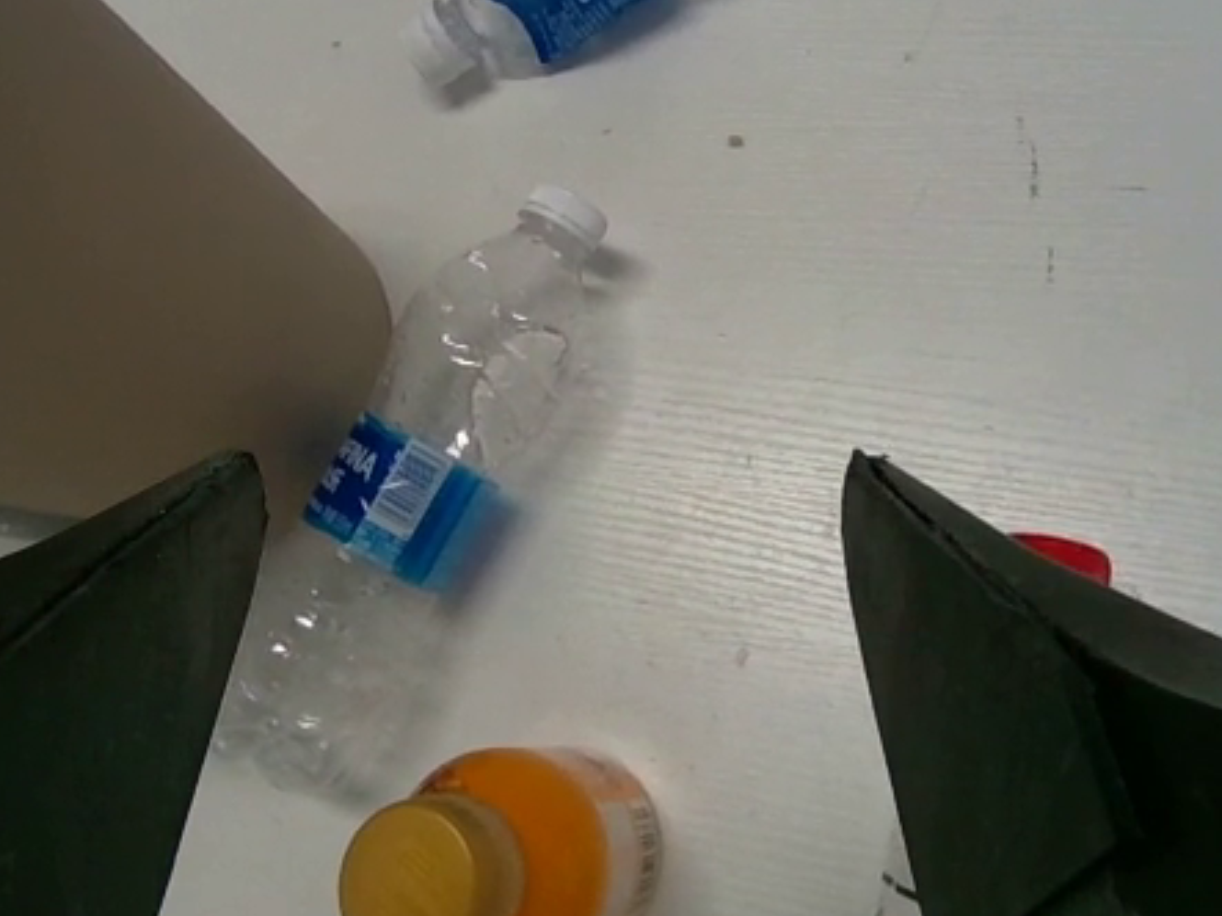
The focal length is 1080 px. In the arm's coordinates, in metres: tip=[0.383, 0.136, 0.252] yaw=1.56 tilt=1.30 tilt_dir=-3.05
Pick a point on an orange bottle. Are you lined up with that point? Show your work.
Orange bottle: at (519, 862)
Going straight down, the gripper lands at: (811, 671)
Gap right in the picture ≈ -0.063 m
Gap up in the picture ≈ -0.055 m
Picture right, in the arm's axes = (cos(yaw), sin(yaw)) = (cos(1.56), sin(1.56)) = (0.011, 1.000)
Picture up, in the arm's axes = (-sin(yaw), cos(yaw)) = (-1.000, 0.011)
Move = gap right · picture right + gap up · picture up = -0.063 · (0.011, 1.000) + (-0.055) · (-1.000, 0.011) = (0.054, -0.064) m
Target = tip + move = (0.383, 0.136) + (0.054, -0.064) = (0.437, 0.072) m
Length of the move = √(0.054² + (-0.064)²) = 0.084 m
Lined up (within 0.02 m)? 0.084 ≥ 0.02, so no
